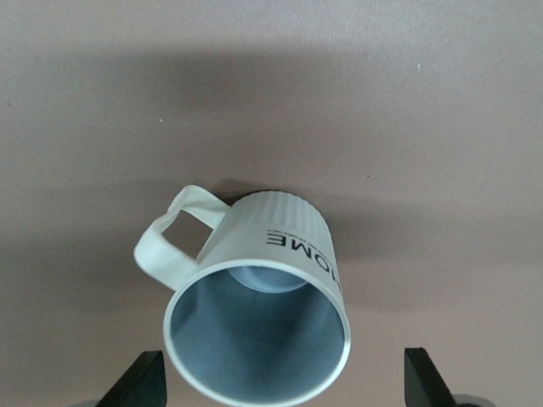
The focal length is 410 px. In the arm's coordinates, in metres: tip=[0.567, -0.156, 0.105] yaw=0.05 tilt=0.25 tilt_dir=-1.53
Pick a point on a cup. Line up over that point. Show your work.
Cup: at (278, 259)
Going straight down, the gripper lands at: (294, 238)
Gap right in the image ≈ -0.003 m
Gap up in the image ≈ 0.031 m, ignoring height (the point only appears below the landing spot because of the viewpoint)
Image right, in the arm's axes = (cos(yaw), sin(yaw)) = (cos(0.05), sin(0.05)) = (0.999, 0.050)
Image up, in the arm's axes = (-sin(yaw), cos(yaw)) = (-0.050, 0.999)
Move = gap right · image right + gap up · image up = -0.003 · (0.999, 0.050) + 0.031 · (-0.050, 0.999) = (-0.005, 0.031) m
Goal = tip + move = (0.567, -0.156) + (-0.005, 0.031) = (0.562, -0.125) m
Distance to move = √((-0.005)² + 0.031²) = 0.031 m
Lined up before the move (within 0.02 m)? 0.031 ≥ 0.02, so no
